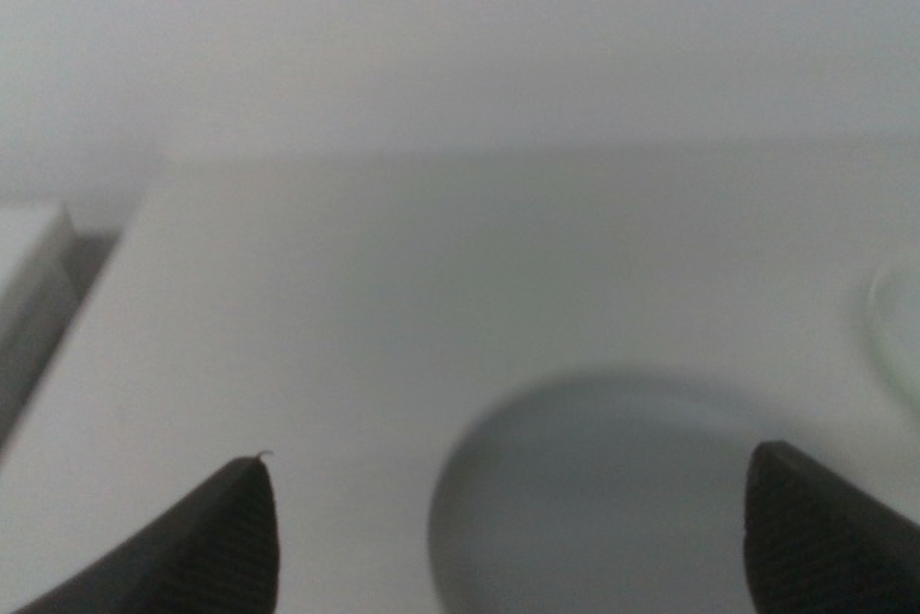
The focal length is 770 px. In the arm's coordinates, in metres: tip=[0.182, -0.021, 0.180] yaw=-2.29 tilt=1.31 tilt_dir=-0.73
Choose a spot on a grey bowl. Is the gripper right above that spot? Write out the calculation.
Grey bowl: pixel (605, 495)
Spot straight below the gripper: below the picture
Error right in the picture ≈ 0.048 m
Error up in the picture ≈ 0.143 m
Picture right, in the arm's axes = (cos(yaw), sin(yaw)) = (cos(-2.29), sin(-2.29)) = (-0.659, -0.752)
Picture up, in the arm's axes = (-sin(yaw), cos(yaw)) = (0.752, -0.659)
Move = error right * picture right + error up * picture up = 0.048 * (-0.659, -0.752) + 0.143 * (0.752, -0.659) = (0.076, -0.130) m
Target = tip + move = (0.182, -0.021) + (0.076, -0.130) = (0.258, -0.151) m
Distance to move = sqrt(0.076^2 + (-0.130)^2) = 0.151 m
Lined up (within 0.02 m)? 0.151 >= 0.02, so no
